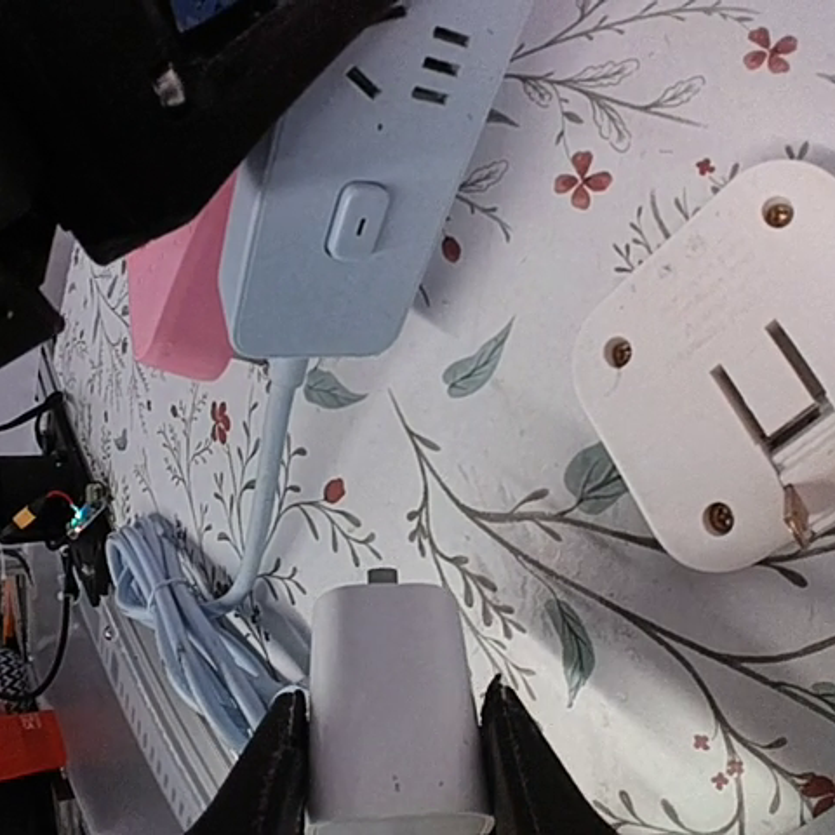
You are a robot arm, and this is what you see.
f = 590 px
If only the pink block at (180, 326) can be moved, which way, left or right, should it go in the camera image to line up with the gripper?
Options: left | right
right
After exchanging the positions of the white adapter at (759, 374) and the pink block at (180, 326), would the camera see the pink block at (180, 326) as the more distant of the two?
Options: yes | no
no
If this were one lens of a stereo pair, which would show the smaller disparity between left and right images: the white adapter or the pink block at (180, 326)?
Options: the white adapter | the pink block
the pink block
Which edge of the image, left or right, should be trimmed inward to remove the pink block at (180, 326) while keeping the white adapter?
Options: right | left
left
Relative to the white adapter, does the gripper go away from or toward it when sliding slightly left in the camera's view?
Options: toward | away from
away from
